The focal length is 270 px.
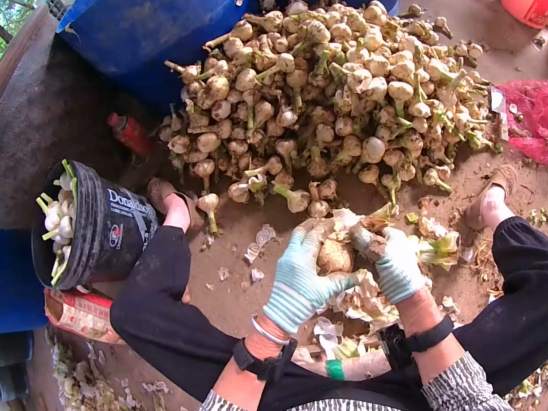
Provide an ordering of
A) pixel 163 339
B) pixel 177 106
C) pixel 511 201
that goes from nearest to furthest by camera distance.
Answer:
pixel 163 339
pixel 511 201
pixel 177 106

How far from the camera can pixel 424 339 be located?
273 millimetres

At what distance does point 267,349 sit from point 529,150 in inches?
34.30

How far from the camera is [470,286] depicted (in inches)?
21.29

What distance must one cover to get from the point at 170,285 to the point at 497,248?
0.626 m

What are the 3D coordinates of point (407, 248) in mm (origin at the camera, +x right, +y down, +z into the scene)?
(172, 55, 321)

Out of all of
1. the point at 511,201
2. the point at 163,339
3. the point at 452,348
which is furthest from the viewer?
the point at 511,201

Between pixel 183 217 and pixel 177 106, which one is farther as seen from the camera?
pixel 177 106

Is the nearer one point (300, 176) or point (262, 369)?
point (262, 369)

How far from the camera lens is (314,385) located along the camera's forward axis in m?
0.361

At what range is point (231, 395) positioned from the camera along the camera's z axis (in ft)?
0.889

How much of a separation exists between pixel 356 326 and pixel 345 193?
0.343 metres

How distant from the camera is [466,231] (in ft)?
1.890

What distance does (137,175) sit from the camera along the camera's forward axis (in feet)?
2.847

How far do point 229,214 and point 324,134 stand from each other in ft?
1.092

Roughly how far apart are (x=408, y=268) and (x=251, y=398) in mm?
262

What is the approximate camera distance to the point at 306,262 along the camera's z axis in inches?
12.32

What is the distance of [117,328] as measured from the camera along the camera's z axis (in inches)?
14.38

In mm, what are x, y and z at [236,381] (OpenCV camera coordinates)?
(-57, 206, 280)

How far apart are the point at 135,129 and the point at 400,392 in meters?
0.954

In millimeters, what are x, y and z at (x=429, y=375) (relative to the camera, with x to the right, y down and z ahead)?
(190, 222, 259)

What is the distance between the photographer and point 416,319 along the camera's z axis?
0.938 feet

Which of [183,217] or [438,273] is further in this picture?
[183,217]
